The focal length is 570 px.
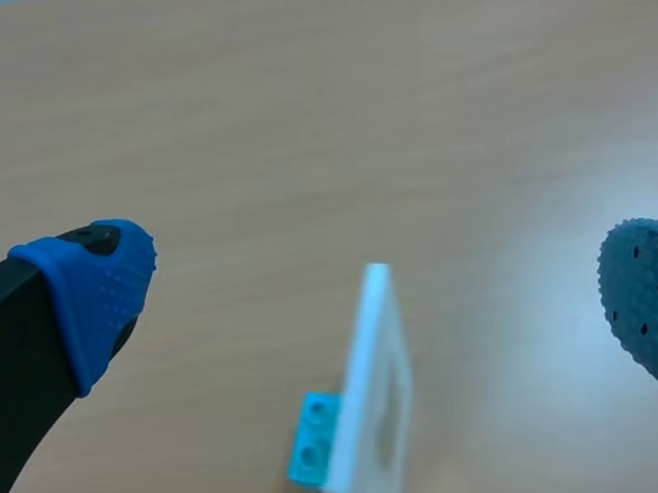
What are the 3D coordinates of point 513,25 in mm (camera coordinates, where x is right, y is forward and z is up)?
(109, 323, 130)

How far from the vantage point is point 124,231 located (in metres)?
0.100

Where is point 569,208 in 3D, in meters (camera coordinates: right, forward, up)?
(0.110, 0.255, 0.017)

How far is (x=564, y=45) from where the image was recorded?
30.8cm

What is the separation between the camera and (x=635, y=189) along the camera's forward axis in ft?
0.835

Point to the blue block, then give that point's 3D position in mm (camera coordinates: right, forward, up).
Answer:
[316,439], at (-4, 198, -66)

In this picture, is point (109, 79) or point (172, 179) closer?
point (172, 179)

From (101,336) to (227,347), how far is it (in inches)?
6.04

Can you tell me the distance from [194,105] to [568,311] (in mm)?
232

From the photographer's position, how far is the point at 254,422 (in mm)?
229

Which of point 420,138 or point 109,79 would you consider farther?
point 109,79

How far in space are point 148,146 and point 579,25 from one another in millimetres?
257

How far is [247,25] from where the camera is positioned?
0.363 metres

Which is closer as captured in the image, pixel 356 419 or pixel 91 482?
pixel 356 419

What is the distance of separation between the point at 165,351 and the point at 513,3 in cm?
27.9

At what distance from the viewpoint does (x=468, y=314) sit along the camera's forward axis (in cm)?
23.7

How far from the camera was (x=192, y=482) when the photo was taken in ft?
0.726

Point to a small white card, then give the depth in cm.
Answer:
(374, 424), 15.0 cm

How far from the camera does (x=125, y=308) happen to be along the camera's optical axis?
0.102m
